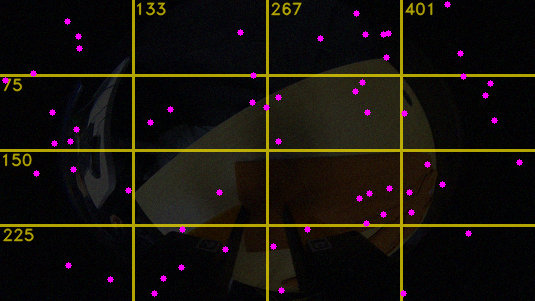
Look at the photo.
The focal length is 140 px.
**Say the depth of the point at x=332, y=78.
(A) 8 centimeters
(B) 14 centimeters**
(B) 14 centimeters

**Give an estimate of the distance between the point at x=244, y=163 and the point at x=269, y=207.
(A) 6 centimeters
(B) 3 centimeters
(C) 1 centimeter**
(A) 6 centimeters

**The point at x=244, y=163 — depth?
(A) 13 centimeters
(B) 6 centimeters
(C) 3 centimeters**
(A) 13 centimeters

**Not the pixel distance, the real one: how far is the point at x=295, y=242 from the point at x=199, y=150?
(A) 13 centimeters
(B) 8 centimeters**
(A) 13 centimeters

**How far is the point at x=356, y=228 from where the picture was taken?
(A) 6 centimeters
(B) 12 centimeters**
(B) 12 centimeters

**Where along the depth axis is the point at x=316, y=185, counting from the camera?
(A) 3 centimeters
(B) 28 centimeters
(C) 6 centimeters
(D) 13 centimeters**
(D) 13 centimeters

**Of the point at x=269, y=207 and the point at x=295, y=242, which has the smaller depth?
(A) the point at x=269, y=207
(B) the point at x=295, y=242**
(B) the point at x=295, y=242

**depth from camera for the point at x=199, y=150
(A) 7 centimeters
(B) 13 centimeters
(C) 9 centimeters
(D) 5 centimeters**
(B) 13 centimeters

